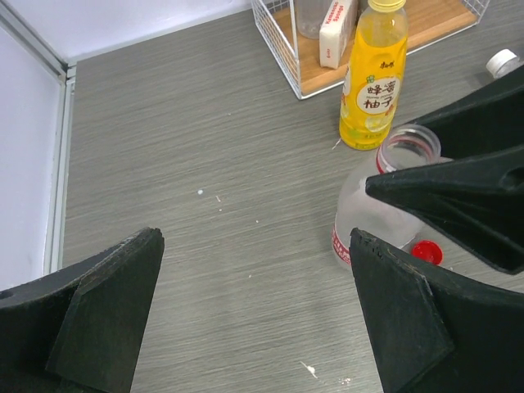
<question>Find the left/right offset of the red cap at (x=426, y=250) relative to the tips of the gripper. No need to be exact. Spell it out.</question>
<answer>Right: one hundred ninety-six millimetres.</answer>
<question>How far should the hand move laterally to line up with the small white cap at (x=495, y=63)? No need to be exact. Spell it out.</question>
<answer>Right: three hundred nine millimetres.</answer>
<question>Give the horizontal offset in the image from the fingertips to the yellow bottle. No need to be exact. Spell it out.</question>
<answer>Right: one hundred fifteen millimetres.</answer>
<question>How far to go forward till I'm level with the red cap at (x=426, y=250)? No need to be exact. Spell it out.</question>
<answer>One hundred nine millimetres.</answer>
